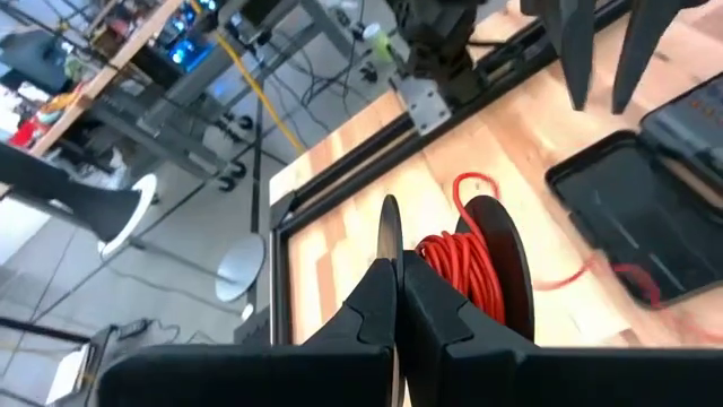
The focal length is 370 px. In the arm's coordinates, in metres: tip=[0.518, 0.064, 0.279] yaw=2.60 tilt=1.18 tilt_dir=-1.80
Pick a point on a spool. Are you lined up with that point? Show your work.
Spool: at (508, 260)
Spot straight below the gripper: below the image
Gap right in the image ~ 0.028 m
Gap up in the image ~ 0.002 m
Image right, in the arm's axes = (cos(yaw), sin(yaw)) = (cos(2.60), sin(2.60)) = (-0.857, 0.516)
Image up, in the arm's axes = (-sin(yaw), cos(yaw)) = (-0.516, -0.857)
Move = gap right * image right + gap up * image up = 0.028 * (-0.857, 0.516) + 0.002 * (-0.516, -0.857) = (-0.025, 0.013) m
Goal = tip + move = (0.518, 0.064) + (-0.025, 0.013) = (0.493, 0.077) m
Distance to move = sqrt((-0.025)**2 + 0.013**2) = 0.028 m
Lined up (within 0.02 m)? 0.028 >= 0.02, so no
